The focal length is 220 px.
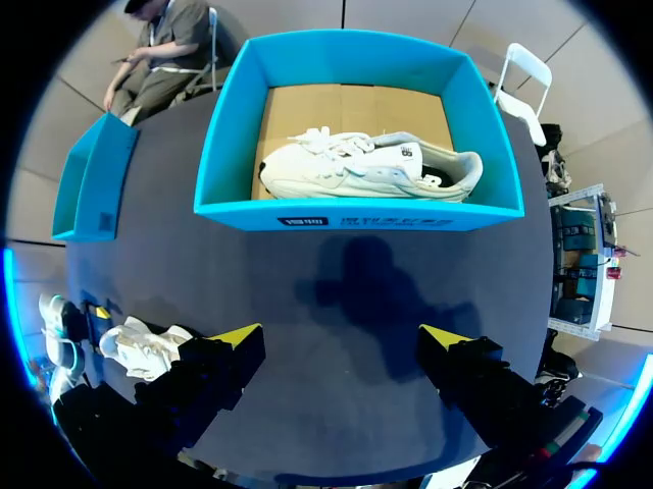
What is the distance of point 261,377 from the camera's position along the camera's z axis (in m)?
0.305

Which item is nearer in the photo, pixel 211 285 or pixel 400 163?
pixel 400 163

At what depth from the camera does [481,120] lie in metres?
0.234

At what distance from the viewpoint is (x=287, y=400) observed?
304 mm

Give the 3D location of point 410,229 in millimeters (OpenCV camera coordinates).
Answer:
(107, -32, 316)

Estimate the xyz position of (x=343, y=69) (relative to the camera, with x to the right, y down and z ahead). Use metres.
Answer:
(0.004, -0.327, 0.287)

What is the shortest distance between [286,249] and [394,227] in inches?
6.38

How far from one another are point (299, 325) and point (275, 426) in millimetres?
236

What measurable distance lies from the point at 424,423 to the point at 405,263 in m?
0.342

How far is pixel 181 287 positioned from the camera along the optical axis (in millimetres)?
307

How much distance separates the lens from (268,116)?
1.047 feet

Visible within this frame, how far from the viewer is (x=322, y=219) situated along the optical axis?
0.237 m

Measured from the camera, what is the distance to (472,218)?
0.713ft

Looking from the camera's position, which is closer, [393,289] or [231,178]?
[231,178]

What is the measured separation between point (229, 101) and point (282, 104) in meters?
0.152

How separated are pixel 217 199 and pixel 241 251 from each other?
120 mm

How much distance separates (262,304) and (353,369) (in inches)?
7.06

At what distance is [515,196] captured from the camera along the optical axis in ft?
0.647

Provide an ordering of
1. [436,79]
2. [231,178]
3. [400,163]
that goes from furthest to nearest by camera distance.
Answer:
[436,79], [231,178], [400,163]

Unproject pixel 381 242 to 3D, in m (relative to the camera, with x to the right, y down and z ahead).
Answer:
(0.061, -0.011, 0.321)

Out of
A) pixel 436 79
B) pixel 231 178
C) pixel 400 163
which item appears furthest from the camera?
pixel 436 79

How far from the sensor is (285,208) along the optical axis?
18.5cm
